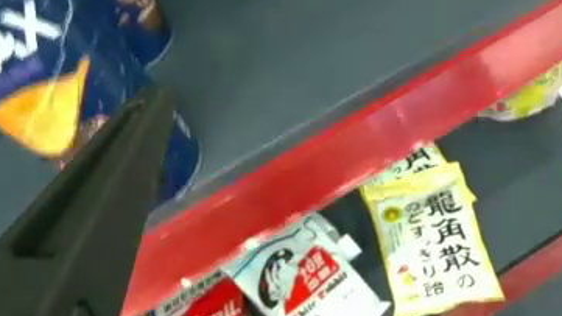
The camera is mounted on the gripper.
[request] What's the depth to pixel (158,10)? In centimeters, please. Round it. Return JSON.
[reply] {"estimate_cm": 37}
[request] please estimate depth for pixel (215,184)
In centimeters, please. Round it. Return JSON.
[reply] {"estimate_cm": 29}
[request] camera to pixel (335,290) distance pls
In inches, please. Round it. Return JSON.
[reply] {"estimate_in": 25}
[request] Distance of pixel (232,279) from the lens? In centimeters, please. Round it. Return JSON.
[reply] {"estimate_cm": 68}
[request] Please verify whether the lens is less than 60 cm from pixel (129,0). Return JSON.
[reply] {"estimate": true}
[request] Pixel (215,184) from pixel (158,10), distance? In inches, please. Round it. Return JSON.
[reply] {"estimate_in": 6}
